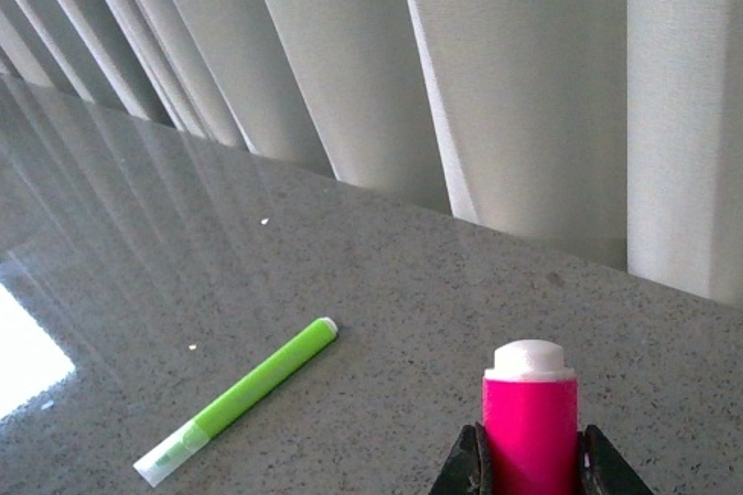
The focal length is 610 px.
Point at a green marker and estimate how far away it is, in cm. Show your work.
Pixel: (186, 440)
Edges: (143, 476), (333, 323)
Span in pixels = sqrt((333 - 143)^2 + (476 - 323)^2) = 244 px
Physical span ≈ 13.5 cm
Depth = focal length * physical span / span in pixels = 610 * 13.5 / 244 = 33.8 cm
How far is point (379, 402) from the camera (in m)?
0.341
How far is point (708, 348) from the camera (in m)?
0.327
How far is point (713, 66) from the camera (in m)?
0.269
